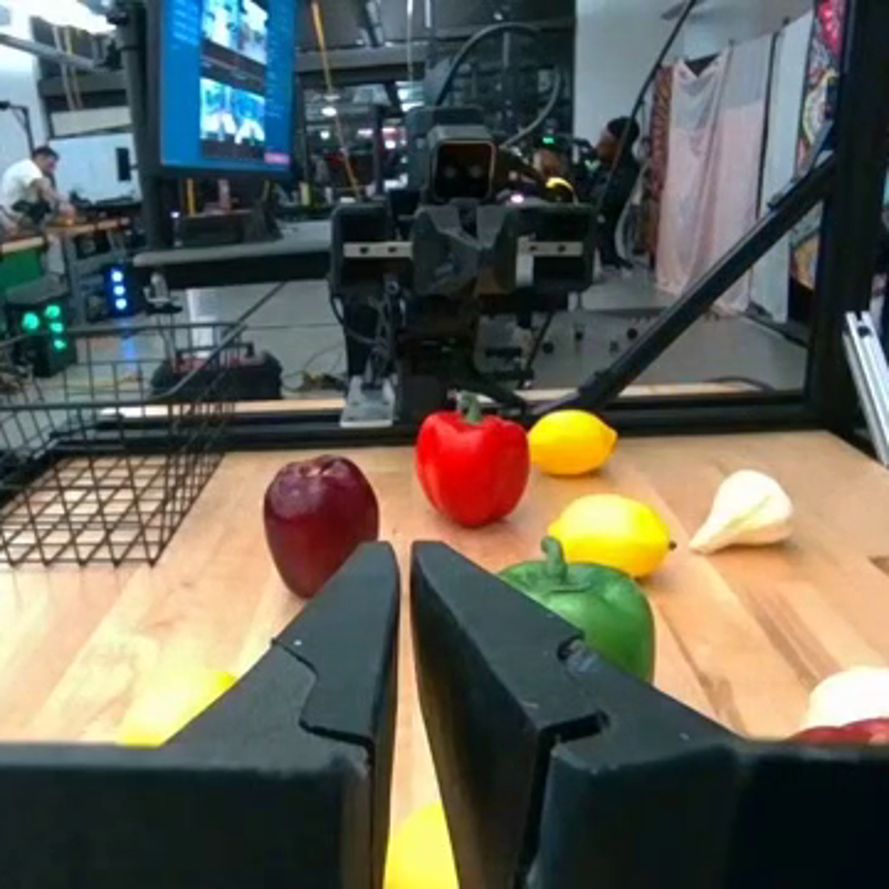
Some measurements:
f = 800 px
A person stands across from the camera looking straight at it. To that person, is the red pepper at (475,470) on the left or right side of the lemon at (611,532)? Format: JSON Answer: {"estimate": "right"}
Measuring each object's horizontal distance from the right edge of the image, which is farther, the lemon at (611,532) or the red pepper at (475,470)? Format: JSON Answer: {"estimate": "the red pepper"}
